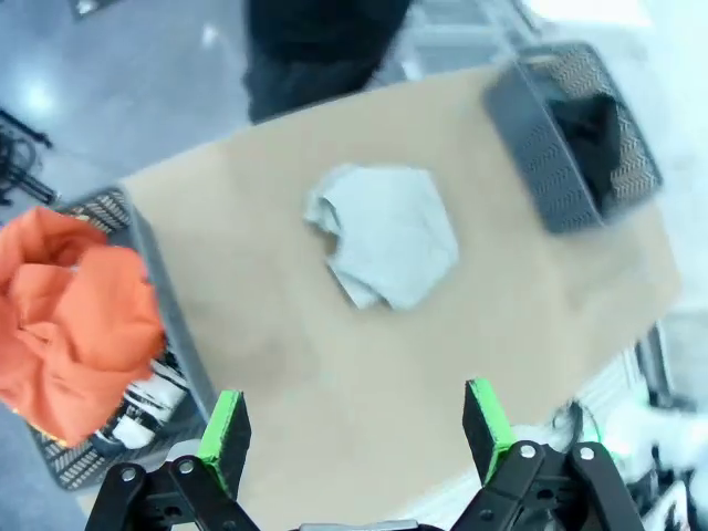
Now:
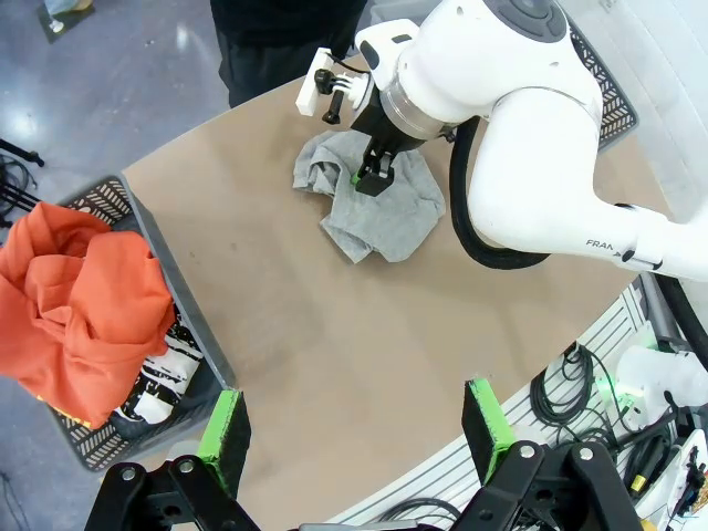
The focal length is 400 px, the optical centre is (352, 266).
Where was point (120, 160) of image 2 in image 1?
[128, 156]
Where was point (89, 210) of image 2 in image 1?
[87, 219]
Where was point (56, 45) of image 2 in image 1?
[81, 26]
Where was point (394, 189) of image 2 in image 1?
[407, 234]
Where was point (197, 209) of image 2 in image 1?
[200, 229]
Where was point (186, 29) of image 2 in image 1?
[214, 30]
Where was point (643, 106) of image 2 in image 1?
[661, 161]
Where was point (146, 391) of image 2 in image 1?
[127, 414]
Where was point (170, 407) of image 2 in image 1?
[151, 433]
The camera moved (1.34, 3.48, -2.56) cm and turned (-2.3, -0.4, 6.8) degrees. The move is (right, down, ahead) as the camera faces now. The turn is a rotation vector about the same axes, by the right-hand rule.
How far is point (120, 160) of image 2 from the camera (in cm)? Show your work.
Match in image 1: (128, 156)
Lens distortion: too large to triangulate
Estimated depth ~ 135.6 cm
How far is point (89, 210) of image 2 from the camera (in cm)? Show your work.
Match in image 1: (87, 219)
Lens distortion: too large to triangulate
Estimated depth ~ 42.6 cm
